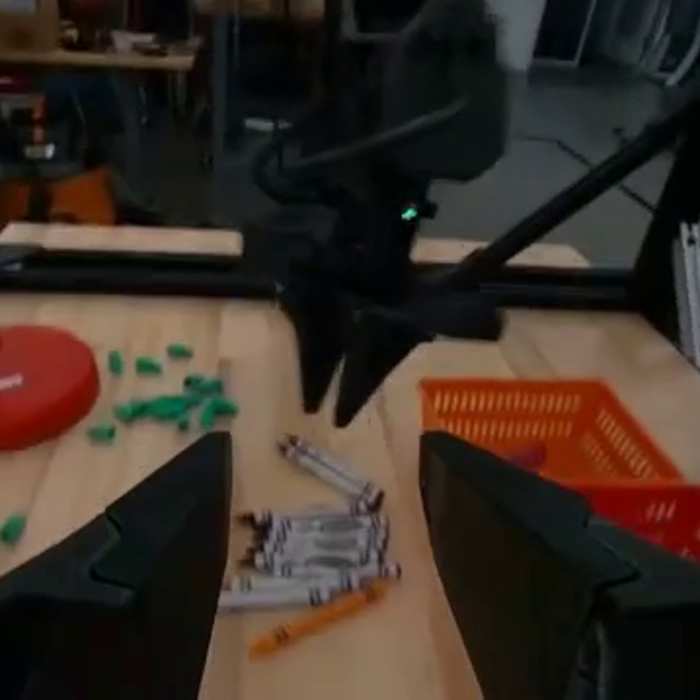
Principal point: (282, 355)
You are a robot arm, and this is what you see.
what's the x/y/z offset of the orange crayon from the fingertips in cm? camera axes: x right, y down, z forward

[2.9, 12.8, 26.3]

